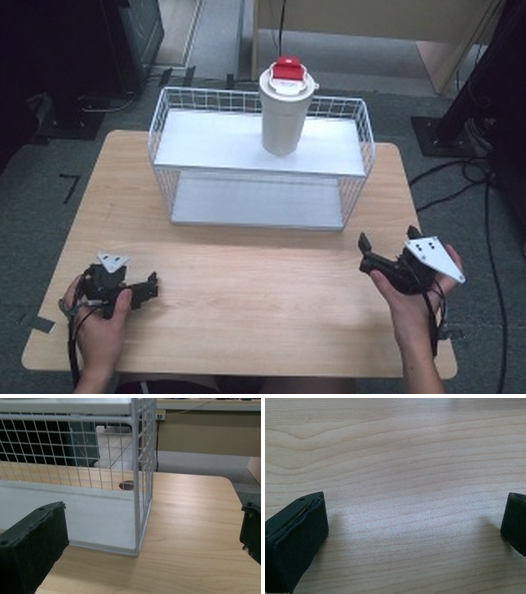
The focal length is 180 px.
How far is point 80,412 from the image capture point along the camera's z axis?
16.9 centimetres

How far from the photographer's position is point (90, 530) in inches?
11.62

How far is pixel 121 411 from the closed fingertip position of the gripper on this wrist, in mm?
98

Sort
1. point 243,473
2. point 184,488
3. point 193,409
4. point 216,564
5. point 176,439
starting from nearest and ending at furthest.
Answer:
1. point 216,564
2. point 184,488
3. point 193,409
4. point 176,439
5. point 243,473

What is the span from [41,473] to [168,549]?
1.412 feet

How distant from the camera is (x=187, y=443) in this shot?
5.001ft

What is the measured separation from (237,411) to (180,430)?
0.43m

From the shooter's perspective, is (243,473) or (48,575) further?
(243,473)

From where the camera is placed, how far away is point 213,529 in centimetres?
29.6

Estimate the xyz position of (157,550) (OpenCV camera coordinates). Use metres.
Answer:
(0.041, 0.083, 0.269)

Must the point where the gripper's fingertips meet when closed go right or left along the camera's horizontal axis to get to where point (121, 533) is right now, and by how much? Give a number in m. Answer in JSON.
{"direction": "left", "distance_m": 0.029}

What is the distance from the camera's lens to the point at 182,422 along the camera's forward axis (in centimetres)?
144.8

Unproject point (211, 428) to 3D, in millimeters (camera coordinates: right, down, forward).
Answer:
(666, -551, 1416)

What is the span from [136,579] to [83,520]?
0.14 meters

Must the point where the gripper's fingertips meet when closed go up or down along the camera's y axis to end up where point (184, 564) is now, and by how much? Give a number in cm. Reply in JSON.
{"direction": "down", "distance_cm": 9.0}

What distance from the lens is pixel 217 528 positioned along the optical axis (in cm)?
29.9

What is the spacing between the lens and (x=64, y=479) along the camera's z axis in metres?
0.48

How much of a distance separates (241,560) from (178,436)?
1.43 metres

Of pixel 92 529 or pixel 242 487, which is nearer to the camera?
pixel 92 529

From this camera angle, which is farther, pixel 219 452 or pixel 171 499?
pixel 219 452

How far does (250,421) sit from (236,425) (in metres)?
0.10

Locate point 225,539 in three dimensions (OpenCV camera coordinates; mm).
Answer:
(152, 70, 276)

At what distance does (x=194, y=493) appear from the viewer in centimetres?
39.4

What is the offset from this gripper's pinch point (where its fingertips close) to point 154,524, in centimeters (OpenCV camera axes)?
(3.0, 4.5, 20.4)

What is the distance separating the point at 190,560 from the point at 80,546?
169 mm

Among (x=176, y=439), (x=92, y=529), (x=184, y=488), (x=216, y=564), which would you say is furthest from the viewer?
(x=176, y=439)

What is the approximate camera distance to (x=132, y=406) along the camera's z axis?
6.13 inches
